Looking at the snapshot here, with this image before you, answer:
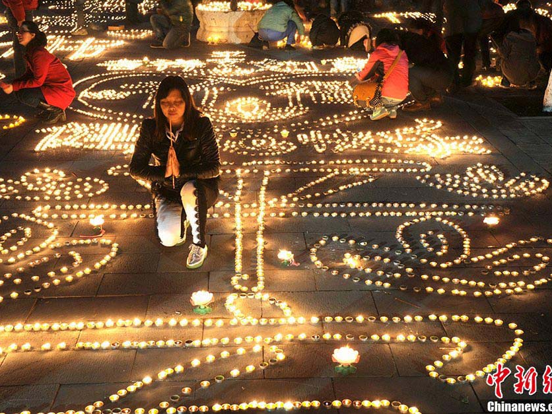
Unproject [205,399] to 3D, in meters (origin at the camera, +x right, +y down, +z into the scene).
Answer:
(-0.41, 1.11, 3.43)

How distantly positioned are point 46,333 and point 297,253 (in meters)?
2.07

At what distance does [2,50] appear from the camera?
523 inches

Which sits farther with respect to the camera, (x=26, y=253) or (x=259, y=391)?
(x=26, y=253)

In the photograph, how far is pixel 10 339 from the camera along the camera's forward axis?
12.9ft

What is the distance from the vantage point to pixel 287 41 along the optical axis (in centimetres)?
1381

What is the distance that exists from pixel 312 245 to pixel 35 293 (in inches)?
89.1

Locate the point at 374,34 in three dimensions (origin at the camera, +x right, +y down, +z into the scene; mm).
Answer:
(2608, -4572, 15789)

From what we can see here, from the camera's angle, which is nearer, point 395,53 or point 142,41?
point 395,53

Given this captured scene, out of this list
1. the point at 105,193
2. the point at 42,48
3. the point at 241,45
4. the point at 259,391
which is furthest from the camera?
the point at 241,45

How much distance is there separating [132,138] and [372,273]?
4304mm

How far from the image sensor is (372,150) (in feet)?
24.2

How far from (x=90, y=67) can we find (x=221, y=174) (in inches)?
255

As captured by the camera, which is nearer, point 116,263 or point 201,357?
point 201,357

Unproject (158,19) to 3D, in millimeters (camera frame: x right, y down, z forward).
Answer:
(-2803, -4460, 14133)

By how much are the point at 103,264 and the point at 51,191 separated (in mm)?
1770

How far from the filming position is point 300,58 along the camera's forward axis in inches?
502

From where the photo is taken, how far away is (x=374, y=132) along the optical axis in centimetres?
806

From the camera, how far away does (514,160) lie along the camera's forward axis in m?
7.07

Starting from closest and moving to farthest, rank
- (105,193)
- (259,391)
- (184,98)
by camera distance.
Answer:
(259,391) → (184,98) → (105,193)

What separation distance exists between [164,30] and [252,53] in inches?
99.6

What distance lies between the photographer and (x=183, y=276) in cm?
467

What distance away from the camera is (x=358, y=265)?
15.9ft
